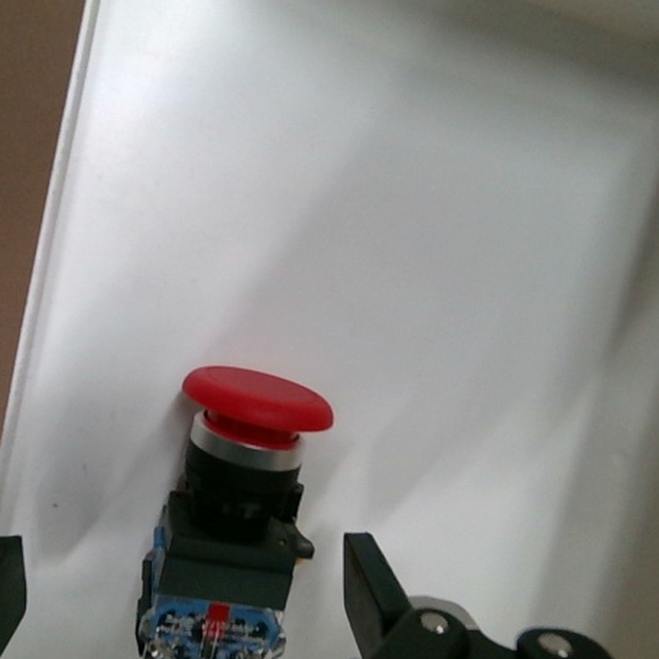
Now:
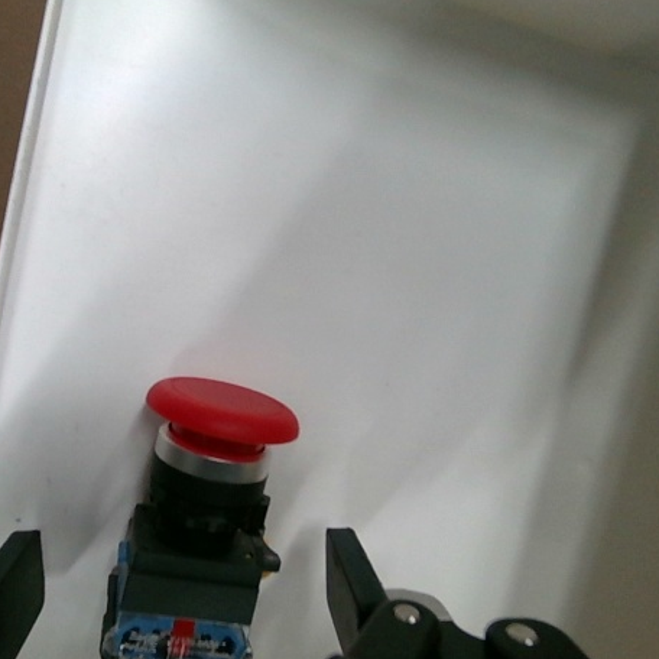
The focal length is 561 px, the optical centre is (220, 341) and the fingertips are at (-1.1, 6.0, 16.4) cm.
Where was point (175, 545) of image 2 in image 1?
[210, 531]
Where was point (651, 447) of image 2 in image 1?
out of view
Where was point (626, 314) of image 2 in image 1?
out of view
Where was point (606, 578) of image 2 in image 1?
[641, 574]
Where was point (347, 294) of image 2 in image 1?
[381, 285]
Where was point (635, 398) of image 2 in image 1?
out of view
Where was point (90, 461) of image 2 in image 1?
[125, 448]
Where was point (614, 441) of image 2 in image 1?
[651, 435]
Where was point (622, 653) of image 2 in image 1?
[658, 651]
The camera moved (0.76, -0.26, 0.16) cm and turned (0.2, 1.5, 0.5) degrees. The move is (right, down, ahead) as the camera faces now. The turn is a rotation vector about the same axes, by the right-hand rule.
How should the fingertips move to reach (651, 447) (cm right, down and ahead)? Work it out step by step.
Match in image 1: out of view, so can't triangulate
Depth ≈ 16.9 cm
Right of the camera ≈ 13.2 cm
Down from the camera ≈ 3.2 cm
From the fingertips = (right, down, depth) - fingertips = (13.2, 3.2, 16.9) - (-1.1, 6.0, 16.4) = (14.3, -2.8, 0.5) cm
Between the fingers? no
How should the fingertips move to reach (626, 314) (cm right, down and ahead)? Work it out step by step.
Match in image 1: out of view, so can't triangulate
Depth ≈ 17.1 cm
Right of the camera = (x - centre x) * depth / focal length = (626 - 220) * 17.1 / 561 = 12.4 cm
Down from the camera = (y - centre y) * depth / focal length = (314 - 341) * 17.1 / 561 = -0.8 cm
From the fingertips = (right, down, depth) - fingertips = (12.4, -0.8, 17.1) - (-1.1, 6.0, 16.4) = (13.5, -6.8, 0.7) cm
Between the fingers? no
